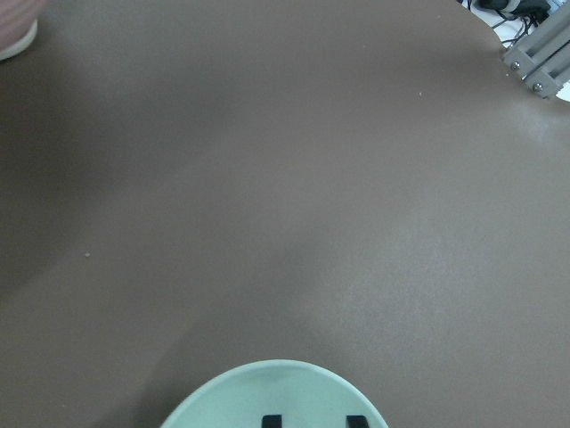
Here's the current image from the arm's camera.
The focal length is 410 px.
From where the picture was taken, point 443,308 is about 316 mm away.
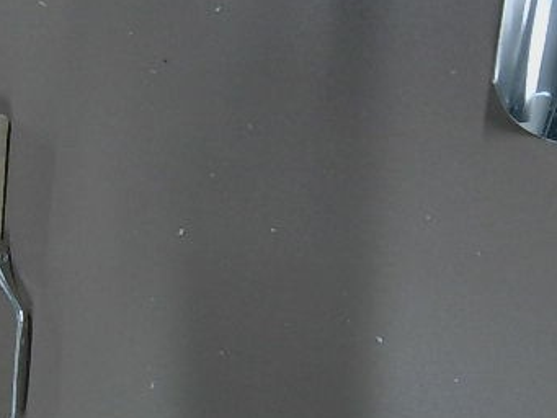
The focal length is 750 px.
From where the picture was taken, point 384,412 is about 341 mm away.
